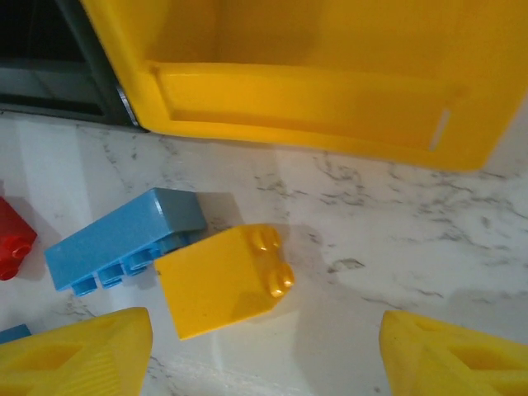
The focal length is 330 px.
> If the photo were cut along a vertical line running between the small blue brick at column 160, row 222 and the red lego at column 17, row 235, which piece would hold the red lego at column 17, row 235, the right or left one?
Left.
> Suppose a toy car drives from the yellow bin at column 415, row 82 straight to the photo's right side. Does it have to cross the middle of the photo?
No.
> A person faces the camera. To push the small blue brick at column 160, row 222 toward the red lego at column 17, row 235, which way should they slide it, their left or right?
Right.
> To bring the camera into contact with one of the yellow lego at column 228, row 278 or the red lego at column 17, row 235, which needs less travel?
The yellow lego.
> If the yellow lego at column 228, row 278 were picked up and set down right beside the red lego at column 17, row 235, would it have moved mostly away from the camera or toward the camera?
Away from the camera.
